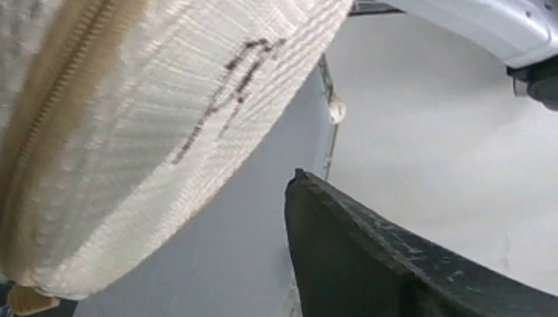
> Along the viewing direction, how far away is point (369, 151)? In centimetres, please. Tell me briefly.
The camera is 135.1 cm from point (369, 151).
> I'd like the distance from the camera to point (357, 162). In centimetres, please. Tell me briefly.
139.0 cm or so.
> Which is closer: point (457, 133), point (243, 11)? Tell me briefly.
Going with point (243, 11).
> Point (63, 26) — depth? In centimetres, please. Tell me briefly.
The camera is 10.7 cm from point (63, 26).
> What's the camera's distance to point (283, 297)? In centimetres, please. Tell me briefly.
Its depth is about 81.9 cm.
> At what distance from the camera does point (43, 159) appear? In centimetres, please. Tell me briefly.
It's roughly 11.5 cm from the lens.
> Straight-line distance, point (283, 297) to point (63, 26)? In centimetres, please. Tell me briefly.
I'd say 73.7 cm.
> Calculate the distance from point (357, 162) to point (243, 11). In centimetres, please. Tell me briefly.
I get 126.3 cm.
